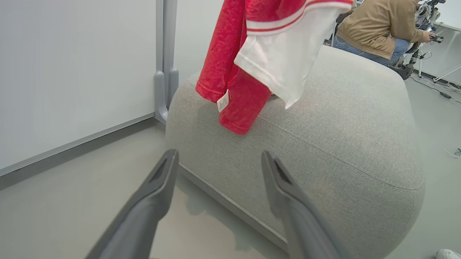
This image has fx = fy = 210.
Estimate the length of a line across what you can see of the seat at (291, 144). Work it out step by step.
True size ≈ 52.0 cm
Edges: (169, 115), (423, 176)
Apparent size = sqrt((423 - 169)^2 + (176 - 115)^2) = 261 px
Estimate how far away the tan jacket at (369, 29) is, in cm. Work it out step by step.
True size ≈ 67.4 cm
Edges: (338, 29), (418, 29)
Apparent size = 418 - 338 = 80 px
Depth = focal length * true size / apparent size = 210 * 67.4 / 80 = 176.9 cm
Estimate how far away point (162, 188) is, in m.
0.080
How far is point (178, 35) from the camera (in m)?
0.708
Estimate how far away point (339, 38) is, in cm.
198.5
